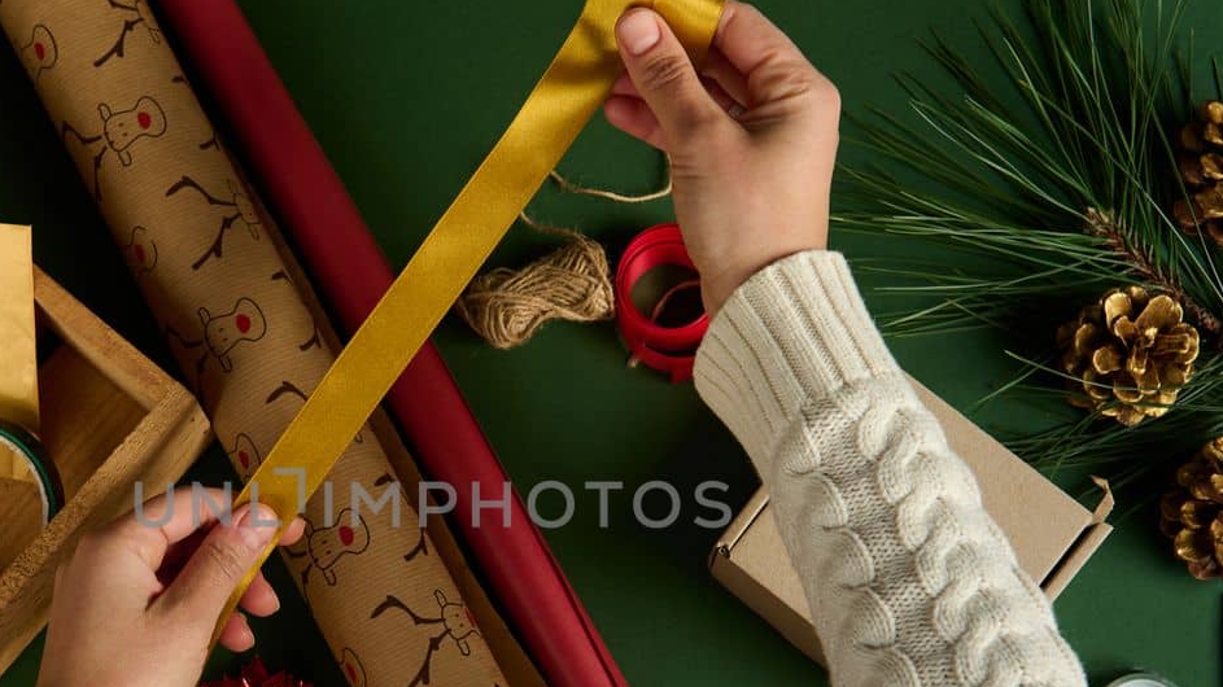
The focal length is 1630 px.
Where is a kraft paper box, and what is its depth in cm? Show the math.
Location: (1004, 494)
Edges: (713, 573), (1108, 494)
Span in the image = sqrt((1108 - 713)**2 + (573 - 494)**2) = 403 px
Physical span ~ 17.1 cm
Distance = focal length * physical span / span in the image = 1630 * 17.1 / 403 = 69.2 cm
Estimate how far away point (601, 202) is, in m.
0.768
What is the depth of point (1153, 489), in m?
0.761
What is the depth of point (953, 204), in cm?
78.1
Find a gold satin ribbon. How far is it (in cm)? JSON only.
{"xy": [459, 265], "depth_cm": 66.4}
